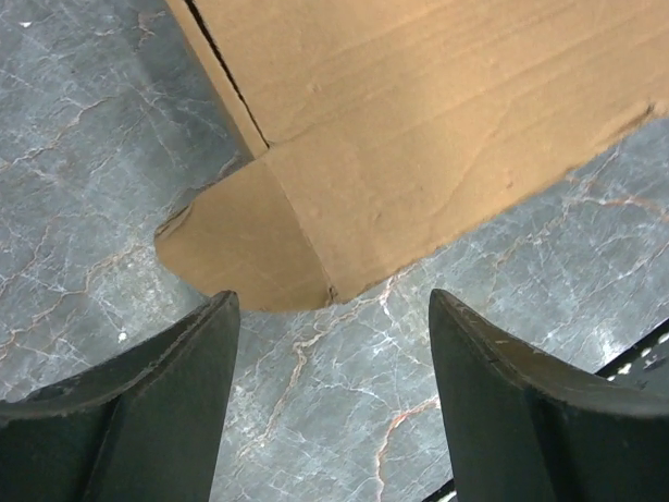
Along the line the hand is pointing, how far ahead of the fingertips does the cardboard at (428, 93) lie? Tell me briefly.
6.5 centimetres in the pointing direction.
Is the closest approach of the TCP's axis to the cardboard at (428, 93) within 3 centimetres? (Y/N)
N
